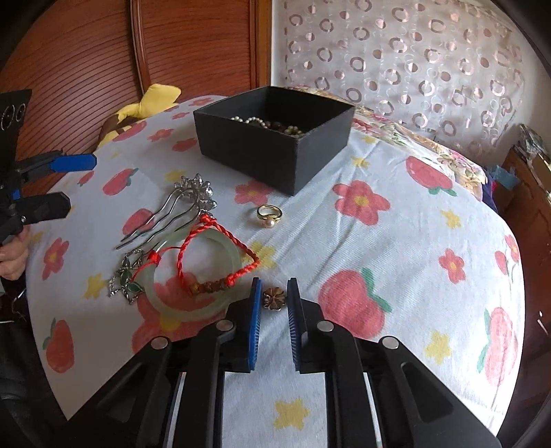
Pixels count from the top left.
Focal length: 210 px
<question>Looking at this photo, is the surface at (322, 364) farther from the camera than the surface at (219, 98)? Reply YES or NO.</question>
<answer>NO.</answer>
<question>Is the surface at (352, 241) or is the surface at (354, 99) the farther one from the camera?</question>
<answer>The surface at (354, 99).</answer>
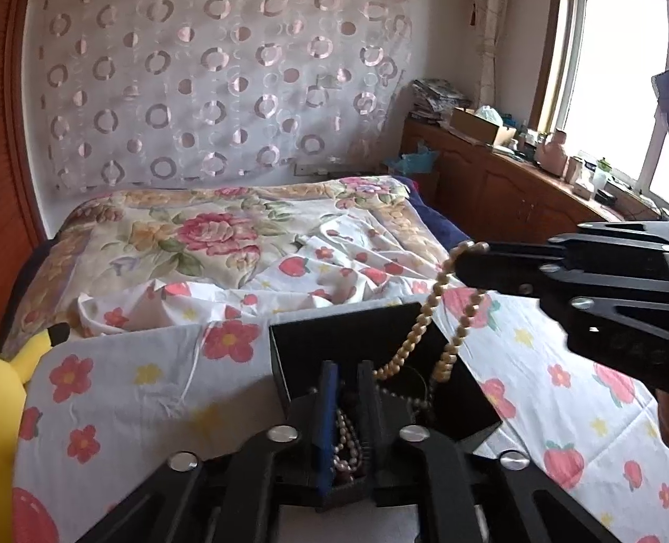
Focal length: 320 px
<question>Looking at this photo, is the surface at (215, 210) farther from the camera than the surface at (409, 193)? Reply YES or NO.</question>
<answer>NO.</answer>
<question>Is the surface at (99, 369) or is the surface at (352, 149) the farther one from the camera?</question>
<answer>The surface at (352, 149).</answer>
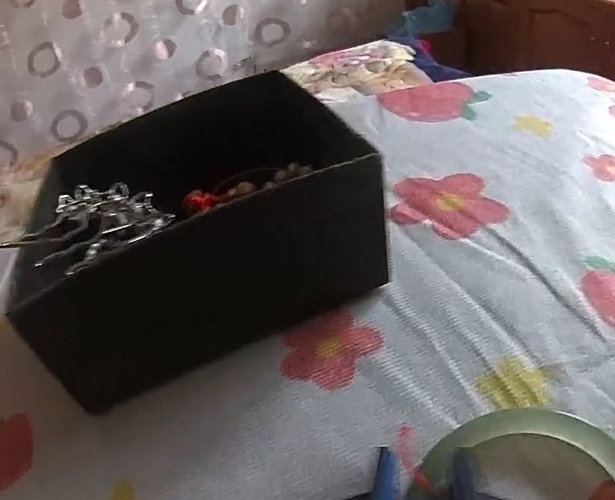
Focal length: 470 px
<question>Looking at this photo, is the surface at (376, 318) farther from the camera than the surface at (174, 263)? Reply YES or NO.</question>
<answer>YES.</answer>
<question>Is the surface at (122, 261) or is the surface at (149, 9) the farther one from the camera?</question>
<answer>The surface at (149, 9).</answer>
